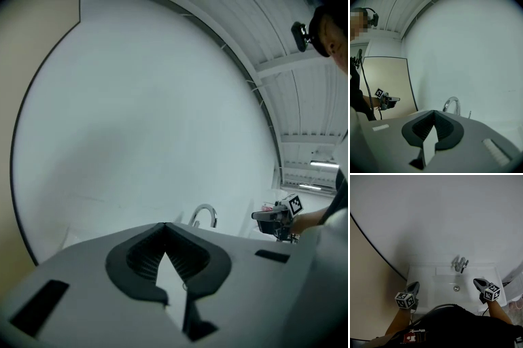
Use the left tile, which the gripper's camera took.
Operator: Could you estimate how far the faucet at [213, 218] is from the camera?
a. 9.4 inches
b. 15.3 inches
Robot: b.
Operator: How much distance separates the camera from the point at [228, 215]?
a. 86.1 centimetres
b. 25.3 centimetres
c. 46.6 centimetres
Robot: a.
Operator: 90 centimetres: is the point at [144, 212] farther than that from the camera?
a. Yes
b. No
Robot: b.
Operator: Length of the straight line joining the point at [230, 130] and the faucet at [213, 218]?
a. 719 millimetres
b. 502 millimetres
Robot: a.
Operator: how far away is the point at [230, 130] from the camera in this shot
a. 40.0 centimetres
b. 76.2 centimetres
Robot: b.
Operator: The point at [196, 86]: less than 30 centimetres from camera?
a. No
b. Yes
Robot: a.
